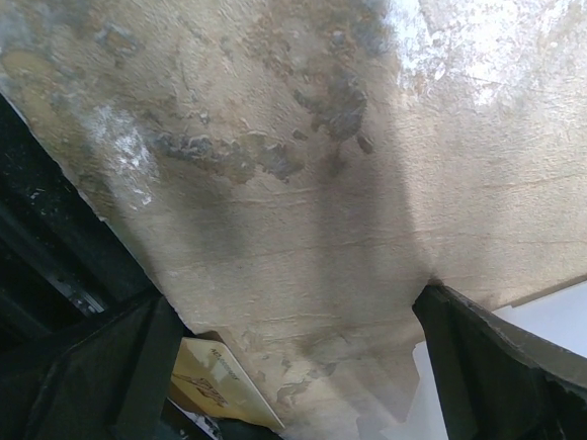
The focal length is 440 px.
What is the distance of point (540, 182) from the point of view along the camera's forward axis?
0.12 metres

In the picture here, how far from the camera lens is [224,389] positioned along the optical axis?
0.592 feet

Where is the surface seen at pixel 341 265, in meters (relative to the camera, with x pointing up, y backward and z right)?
(-0.014, -0.132, 0.015)

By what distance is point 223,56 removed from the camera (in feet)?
0.28

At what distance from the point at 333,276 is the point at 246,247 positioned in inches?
1.19

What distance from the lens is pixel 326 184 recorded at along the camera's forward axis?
109mm

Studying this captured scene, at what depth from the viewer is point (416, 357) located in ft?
0.58

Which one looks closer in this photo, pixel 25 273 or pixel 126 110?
pixel 126 110

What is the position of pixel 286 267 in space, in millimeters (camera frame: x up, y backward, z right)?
(-14, -130, -2)

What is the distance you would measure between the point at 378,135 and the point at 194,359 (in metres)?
0.11

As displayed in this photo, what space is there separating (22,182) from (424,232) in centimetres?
10.9

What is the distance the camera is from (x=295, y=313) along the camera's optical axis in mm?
146

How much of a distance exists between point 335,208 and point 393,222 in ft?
0.06

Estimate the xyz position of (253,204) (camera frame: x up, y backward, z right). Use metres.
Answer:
(0.004, -0.112, -0.010)

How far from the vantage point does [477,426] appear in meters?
0.10

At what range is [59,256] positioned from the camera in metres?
0.13

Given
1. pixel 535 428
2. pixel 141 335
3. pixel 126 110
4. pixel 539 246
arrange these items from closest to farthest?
pixel 535 428 < pixel 126 110 < pixel 141 335 < pixel 539 246

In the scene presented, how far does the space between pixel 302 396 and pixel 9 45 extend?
0.16 meters

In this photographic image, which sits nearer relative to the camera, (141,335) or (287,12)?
(287,12)

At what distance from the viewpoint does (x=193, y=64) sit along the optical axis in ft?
0.28

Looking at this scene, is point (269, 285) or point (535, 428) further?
point (269, 285)

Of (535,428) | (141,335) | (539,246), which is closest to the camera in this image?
(535,428)

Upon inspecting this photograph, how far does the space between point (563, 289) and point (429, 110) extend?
4.09 inches
